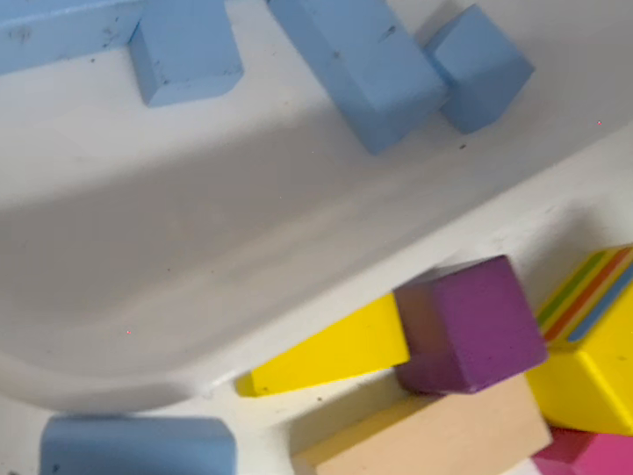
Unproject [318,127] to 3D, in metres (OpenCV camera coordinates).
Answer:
(-0.001, -0.034, 0.205)

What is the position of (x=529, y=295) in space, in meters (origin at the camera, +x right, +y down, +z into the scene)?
(0.068, 0.018, 0.237)

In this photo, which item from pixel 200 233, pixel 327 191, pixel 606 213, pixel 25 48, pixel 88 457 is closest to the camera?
pixel 88 457

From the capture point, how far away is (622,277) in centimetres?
22.4

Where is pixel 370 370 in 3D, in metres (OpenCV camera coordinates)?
(0.013, 0.035, 0.184)

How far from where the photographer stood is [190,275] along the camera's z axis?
17.3 centimetres

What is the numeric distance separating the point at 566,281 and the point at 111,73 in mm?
173

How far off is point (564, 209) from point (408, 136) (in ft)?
0.22

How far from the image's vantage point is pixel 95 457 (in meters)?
0.09

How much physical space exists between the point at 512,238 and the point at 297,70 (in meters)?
0.09

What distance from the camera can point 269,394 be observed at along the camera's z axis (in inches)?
6.60

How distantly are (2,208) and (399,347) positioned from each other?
0.12 metres

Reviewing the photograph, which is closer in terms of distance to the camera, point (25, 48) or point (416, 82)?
point (25, 48)

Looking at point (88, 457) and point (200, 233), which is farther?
point (200, 233)

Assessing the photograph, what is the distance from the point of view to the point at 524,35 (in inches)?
9.85

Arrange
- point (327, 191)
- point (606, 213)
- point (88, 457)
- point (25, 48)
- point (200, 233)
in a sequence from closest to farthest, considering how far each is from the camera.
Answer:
point (88, 457) → point (25, 48) → point (200, 233) → point (327, 191) → point (606, 213)

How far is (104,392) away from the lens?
0.312 feet

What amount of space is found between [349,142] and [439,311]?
60mm

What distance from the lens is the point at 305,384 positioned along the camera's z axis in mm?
174

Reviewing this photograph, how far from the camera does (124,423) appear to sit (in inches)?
3.56

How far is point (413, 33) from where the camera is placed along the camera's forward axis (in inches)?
9.12

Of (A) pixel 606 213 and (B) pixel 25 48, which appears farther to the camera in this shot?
(A) pixel 606 213

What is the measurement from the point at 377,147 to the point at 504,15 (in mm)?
83
